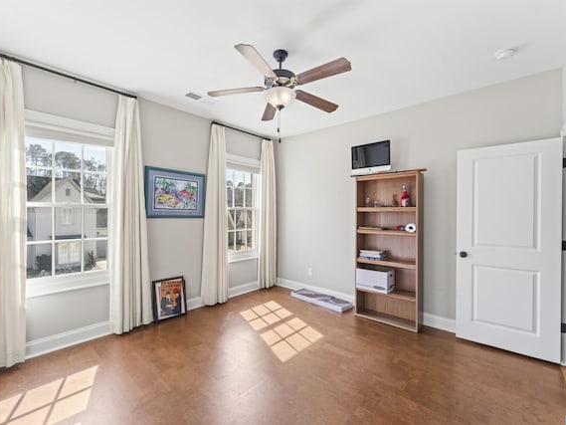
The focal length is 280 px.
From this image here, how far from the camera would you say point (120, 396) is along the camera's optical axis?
2.01 m

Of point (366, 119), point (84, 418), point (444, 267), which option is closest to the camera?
point (84, 418)

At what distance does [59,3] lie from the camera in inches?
71.2

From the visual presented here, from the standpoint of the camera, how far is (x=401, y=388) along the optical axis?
219 centimetres

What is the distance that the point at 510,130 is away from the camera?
297 cm

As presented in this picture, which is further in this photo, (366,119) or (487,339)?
(366,119)

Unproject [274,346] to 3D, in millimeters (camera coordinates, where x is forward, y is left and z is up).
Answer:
(2818, 99, -1377)

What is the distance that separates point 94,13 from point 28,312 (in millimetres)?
2640

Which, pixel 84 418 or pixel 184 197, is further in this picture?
pixel 184 197

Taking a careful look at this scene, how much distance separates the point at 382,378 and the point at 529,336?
1.59 m

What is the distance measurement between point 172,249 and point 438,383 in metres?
3.15

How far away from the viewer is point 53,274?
2.69 meters

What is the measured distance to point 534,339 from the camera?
270 cm

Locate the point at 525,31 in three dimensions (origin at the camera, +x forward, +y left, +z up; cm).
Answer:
(219, -186, 139)

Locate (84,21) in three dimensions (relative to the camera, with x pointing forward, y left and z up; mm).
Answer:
(1987, 1483, 1419)

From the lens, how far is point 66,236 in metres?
2.79

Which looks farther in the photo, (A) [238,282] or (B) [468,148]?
(A) [238,282]

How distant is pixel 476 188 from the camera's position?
2997 mm

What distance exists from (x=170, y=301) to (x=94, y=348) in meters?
0.95

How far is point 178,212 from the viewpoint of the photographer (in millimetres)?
3643

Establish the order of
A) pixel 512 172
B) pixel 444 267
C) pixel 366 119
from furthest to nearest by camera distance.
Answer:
pixel 366 119
pixel 444 267
pixel 512 172

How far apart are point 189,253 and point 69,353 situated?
1.64 m

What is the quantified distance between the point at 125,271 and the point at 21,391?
124 cm
